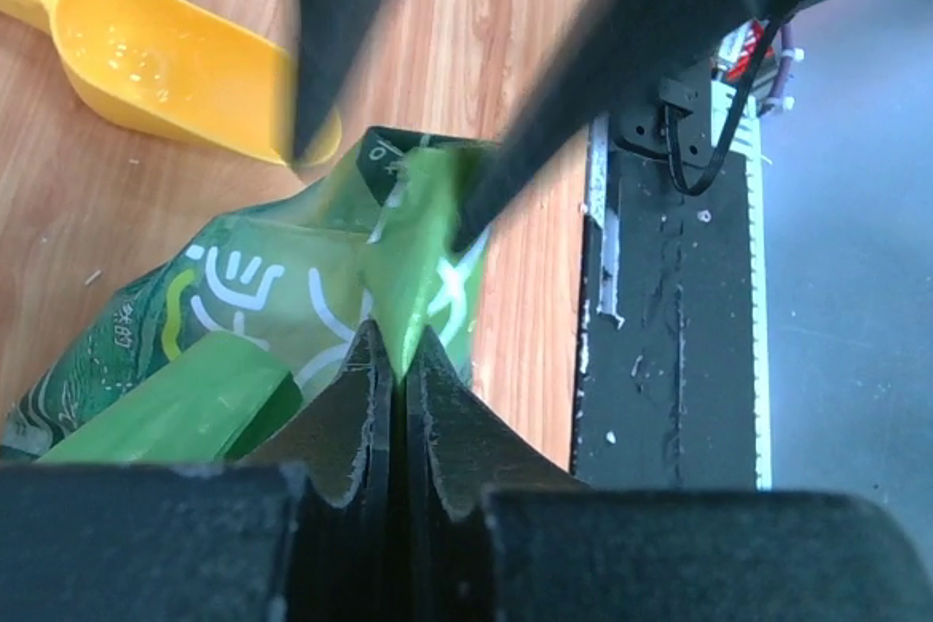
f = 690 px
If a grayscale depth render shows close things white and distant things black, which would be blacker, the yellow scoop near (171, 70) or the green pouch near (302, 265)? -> The yellow scoop
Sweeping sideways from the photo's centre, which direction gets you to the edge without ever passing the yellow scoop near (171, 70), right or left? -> Right
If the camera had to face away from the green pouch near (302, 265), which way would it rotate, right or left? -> Right
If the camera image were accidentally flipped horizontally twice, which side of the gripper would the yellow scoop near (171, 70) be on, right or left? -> Left
